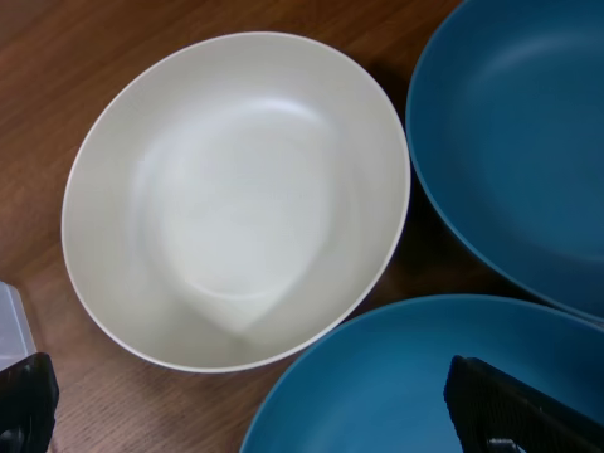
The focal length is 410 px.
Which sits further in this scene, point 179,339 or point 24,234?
point 24,234

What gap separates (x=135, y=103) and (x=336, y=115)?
5.28 inches

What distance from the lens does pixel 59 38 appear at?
0.361 metres

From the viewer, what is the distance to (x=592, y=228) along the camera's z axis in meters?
0.230

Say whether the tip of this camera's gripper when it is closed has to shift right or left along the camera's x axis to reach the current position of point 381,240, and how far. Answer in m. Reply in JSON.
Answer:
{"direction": "right", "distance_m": 0.049}

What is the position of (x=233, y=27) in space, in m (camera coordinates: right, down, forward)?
(-0.056, -0.162, 0.326)

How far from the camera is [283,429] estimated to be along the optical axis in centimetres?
19.0

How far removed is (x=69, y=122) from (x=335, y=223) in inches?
9.55

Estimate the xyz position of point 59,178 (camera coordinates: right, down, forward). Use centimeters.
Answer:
(-19.3, -3.9, 30.7)

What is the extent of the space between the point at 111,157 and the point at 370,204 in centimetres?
17.0

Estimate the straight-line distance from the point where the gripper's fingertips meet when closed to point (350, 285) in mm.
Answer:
126

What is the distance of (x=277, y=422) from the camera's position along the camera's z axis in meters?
0.186

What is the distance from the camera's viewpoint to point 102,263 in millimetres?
237

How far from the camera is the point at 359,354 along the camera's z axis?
0.199 m

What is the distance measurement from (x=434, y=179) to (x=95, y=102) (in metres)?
0.277

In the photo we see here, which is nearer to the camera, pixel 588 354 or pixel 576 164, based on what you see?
pixel 588 354

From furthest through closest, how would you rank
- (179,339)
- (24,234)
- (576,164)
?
(24,234), (576,164), (179,339)

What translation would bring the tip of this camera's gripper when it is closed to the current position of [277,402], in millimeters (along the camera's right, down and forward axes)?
(-2, 44, 89)

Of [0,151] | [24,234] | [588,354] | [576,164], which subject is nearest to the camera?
[588,354]

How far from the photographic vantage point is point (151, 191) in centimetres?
27.6

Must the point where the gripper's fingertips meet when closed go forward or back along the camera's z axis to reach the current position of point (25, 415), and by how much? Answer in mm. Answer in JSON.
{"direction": "back", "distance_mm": 18}

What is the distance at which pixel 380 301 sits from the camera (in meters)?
0.236

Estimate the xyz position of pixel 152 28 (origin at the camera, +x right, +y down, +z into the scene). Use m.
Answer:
(-0.130, -0.173, 0.342)

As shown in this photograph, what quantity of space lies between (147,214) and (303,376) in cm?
15.6

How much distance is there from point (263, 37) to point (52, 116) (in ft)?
0.673

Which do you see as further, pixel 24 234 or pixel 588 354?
pixel 24 234

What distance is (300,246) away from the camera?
252 mm
